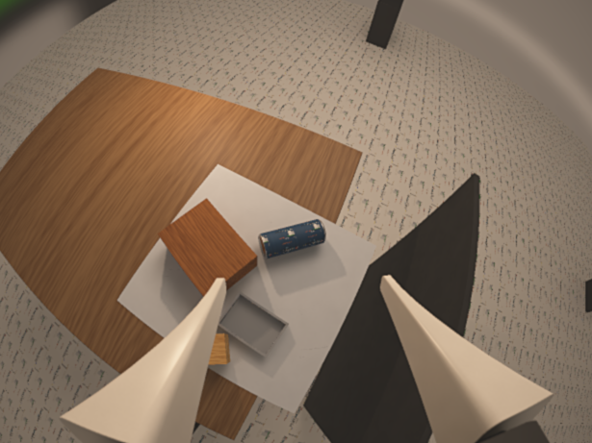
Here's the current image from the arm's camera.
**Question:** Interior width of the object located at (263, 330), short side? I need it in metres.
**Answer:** 0.070m

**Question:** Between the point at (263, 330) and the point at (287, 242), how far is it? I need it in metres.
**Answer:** 0.179m

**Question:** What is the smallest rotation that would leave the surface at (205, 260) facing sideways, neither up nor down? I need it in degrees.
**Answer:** 90°

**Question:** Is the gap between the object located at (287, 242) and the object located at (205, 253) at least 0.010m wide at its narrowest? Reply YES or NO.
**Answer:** YES

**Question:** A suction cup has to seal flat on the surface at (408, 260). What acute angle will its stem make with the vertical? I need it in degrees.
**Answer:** 90°

